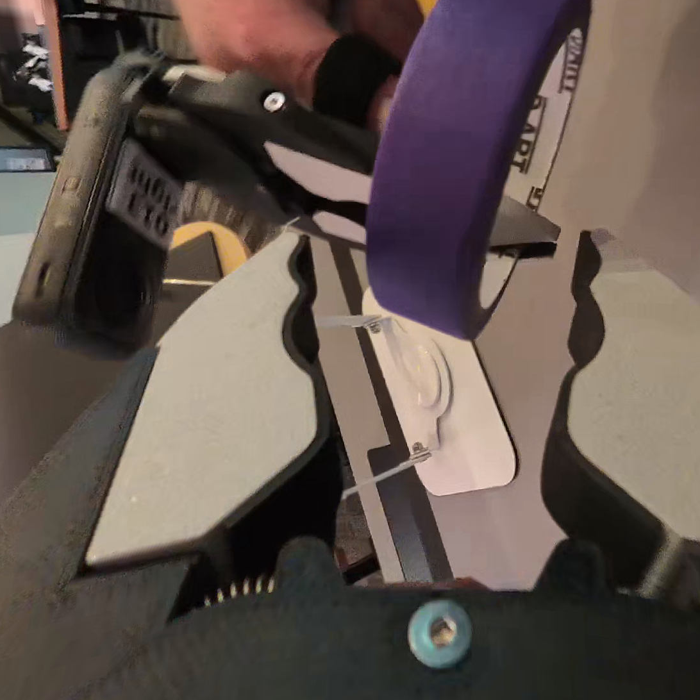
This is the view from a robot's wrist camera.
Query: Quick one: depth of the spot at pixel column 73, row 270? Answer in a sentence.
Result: Its depth is about 19 centimetres.
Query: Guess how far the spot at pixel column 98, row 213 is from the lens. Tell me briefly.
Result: Around 19 centimetres.
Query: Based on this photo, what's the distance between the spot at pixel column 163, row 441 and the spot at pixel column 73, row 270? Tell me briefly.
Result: 13 centimetres or so.
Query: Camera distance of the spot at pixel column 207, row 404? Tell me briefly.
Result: Depth: 9 centimetres.
